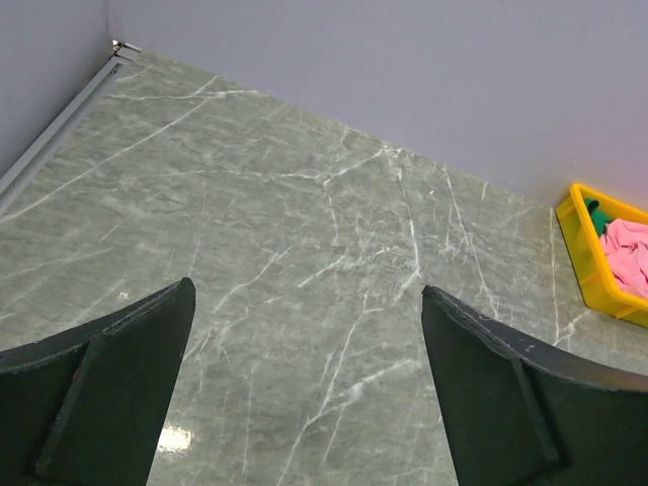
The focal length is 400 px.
Depth comparison of the point at [185, 66] and the point at [45, 377]: the farther is the point at [185, 66].
Depth comparison of the point at [44, 413] and the point at [92, 176]: the farther is the point at [92, 176].
Depth comparison of the point at [45, 219] and the point at [33, 102]: the farther is the point at [33, 102].
The range from the camera to the point at [69, 347] is 8 centimetres.
